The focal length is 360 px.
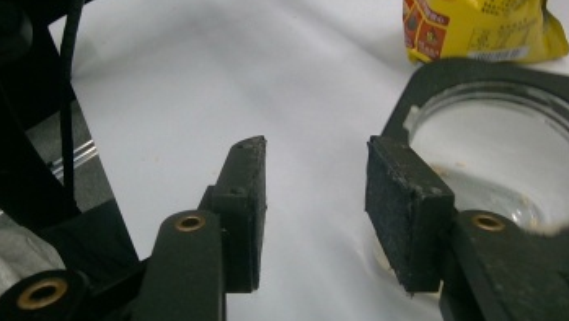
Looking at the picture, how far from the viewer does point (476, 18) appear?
0.187m

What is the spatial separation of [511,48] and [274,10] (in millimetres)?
196

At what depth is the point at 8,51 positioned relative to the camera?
27.6 centimetres

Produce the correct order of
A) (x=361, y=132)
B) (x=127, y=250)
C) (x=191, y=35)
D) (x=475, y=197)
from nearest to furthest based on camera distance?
(x=475, y=197) < (x=361, y=132) < (x=127, y=250) < (x=191, y=35)

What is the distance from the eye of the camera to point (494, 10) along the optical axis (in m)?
0.179

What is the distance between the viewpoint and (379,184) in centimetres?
9.0

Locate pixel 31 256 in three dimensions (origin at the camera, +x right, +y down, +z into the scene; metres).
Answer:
(-0.183, 0.070, 0.260)

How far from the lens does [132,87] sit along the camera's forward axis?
0.306m

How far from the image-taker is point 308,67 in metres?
0.269

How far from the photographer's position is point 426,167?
0.083 m

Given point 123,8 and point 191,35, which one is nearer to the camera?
point 191,35

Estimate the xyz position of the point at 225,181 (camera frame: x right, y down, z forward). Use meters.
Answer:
(-0.013, 0.005, 0.078)

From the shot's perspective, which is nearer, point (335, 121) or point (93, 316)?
point (93, 316)

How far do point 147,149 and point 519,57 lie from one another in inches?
10.12

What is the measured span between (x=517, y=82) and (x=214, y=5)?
11.68 inches

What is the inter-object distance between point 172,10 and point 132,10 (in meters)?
0.050

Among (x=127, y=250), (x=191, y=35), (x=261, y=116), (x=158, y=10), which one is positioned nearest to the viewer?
(x=261, y=116)

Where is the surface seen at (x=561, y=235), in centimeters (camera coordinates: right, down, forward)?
(7.6, 2.1, 9.6)

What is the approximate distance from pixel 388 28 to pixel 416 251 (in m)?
0.239

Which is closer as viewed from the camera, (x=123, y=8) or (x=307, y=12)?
(x=307, y=12)

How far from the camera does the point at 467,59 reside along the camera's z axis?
13.3cm

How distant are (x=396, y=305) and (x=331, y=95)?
0.464 ft

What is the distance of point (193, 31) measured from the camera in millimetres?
329
